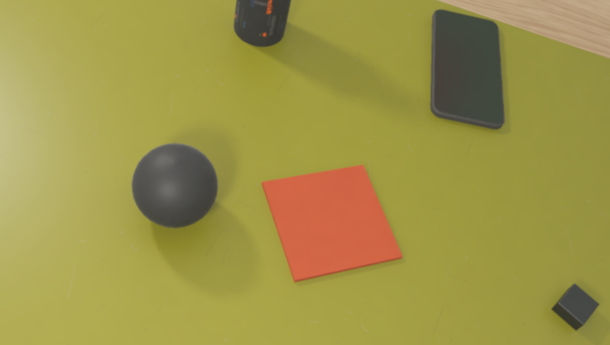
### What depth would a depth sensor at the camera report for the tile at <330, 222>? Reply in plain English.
57.6 cm, roughly.

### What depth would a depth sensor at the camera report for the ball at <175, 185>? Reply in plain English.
50.3 cm, roughly.

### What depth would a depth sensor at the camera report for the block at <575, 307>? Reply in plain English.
55.9 cm, roughly.

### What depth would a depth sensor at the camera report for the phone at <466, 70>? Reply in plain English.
70.6 cm, roughly.

